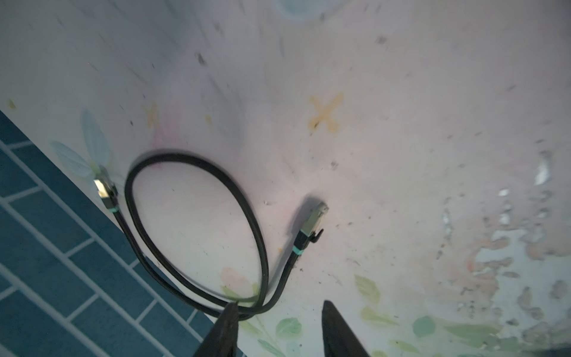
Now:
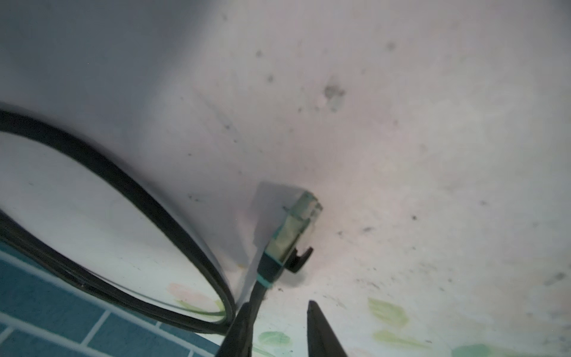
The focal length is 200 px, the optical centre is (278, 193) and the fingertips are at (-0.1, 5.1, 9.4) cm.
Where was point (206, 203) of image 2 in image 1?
[272, 206]
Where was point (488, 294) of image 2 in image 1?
[414, 267]
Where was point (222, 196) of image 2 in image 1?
[281, 202]
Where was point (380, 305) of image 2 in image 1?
[362, 281]
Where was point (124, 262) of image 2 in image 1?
[198, 247]
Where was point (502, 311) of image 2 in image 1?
[426, 281]
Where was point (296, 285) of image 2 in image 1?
[311, 265]
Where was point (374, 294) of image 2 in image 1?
[357, 271]
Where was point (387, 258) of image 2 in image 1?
[361, 242]
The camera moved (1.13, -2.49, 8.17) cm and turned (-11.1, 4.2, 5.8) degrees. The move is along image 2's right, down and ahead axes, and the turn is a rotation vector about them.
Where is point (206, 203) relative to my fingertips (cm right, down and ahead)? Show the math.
Match in image 1: (272, 206)
Lens distortion: small
Without the rotation = (272, 206) rotated by (11.1, -4.2, -5.8) degrees = (257, 168)
Disparity in x = 257 − 206 = 51 px
Pixels from centre = 257 − 278 = -21 px
Depth = (focal length × move right − pixels from centre × move ahead) / disparity = (200 × 1.13 − (-21) × 8.17) / 51 = (226 − (-171.57)) / 51 = 397.57 / 51 = 7.8 cm
Right of the camera = (x − centre x) × depth / focal length = (206 − 278) × 7.8 / 200 = -2.8 cm
Down from the camera = (y − centre y) × depth / focal length = (203 − 193) × 7.8 / 200 = 0.4 cm
From the fingertips = (right, down, depth) − fingertips = (-2.8, 0.4, 7.8) − (-0.1, 5.1, 9.4) = (-2.7, -4.7, -1.6) cm
If I closed now, would that point be between the fingertips? no
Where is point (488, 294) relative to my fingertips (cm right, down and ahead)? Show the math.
Match in image 1: (414, 267)
Lens distortion: small
Without the rotation = (414, 267) rotated by (11.1, -4.2, -5.8) degrees = (393, 211)
Disparity in x = 393 − 488 = -95 px
Pixels from centre = 393 − 278 = 115 px
Depth = (focal length × move right − pixels from centre × move ahead) / disparity = (200 × 1.13 − 115 × 8.17) / (-95) = (226 − 939.55) / (-95) = -713.55 / (-95) = 7.5 cm
Right of the camera ≈ 8.0 cm
Down from the camera ≈ 3.5 cm
From the fingertips = (right, down, depth) − fingertips = (8.0, 3.5, 7.5) − (-0.1, 5.1, 9.4) = (8.1, -1.6, -1.9) cm
If I closed now, would that point be between the fingertips? no
